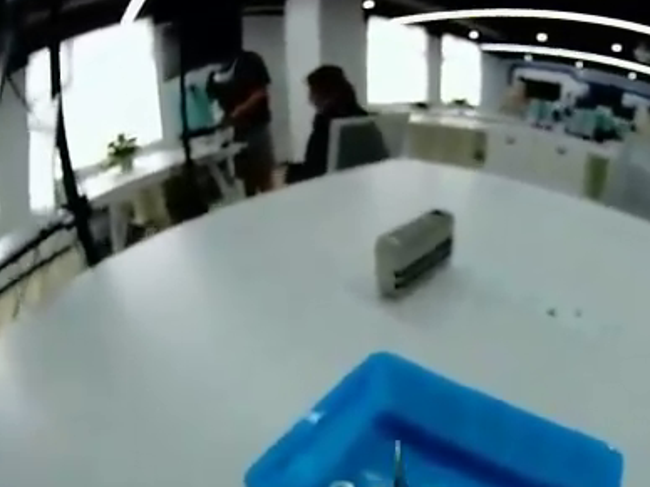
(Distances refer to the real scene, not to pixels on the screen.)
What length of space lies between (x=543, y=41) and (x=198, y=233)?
634.7 centimetres

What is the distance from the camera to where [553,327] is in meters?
0.29

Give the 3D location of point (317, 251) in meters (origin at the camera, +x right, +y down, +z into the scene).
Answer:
(-0.011, 0.012, 0.496)

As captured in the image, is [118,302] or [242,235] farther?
[242,235]

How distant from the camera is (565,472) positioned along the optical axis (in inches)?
5.29

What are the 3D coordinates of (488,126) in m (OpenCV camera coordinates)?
(1.242, -1.006, 2.551)

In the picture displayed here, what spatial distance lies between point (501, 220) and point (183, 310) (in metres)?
0.52

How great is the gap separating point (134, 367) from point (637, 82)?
240.28 inches

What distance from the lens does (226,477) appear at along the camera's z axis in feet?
0.64

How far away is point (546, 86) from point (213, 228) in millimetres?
5296

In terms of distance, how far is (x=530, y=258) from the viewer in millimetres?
424

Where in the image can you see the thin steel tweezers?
(399,471)

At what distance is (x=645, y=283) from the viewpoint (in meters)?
0.34

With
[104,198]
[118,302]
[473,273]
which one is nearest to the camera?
[473,273]

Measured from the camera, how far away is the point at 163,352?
330 millimetres

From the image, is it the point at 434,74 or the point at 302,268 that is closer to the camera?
the point at 302,268

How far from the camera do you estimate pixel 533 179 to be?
2.19 metres

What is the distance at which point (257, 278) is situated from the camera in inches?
17.57
